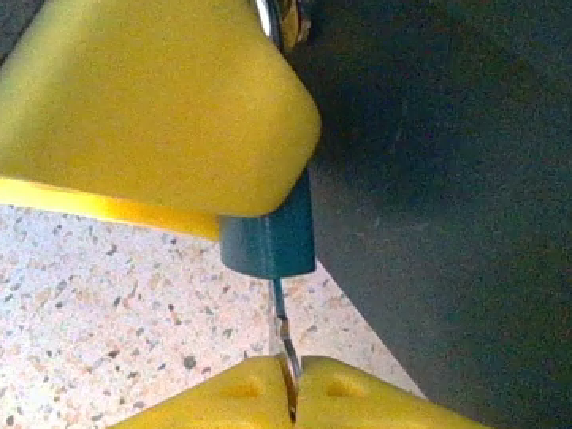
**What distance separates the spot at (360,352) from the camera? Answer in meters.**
The depth is 0.151 meters.

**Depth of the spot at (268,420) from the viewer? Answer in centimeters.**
The camera is 7.4 centimeters from the spot at (268,420).

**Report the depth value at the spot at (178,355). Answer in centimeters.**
Looks like 16.5 centimeters.

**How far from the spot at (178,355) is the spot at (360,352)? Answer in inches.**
~1.9 inches

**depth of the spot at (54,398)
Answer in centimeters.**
Looks like 16.8 centimeters.

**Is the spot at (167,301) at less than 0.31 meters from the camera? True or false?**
True

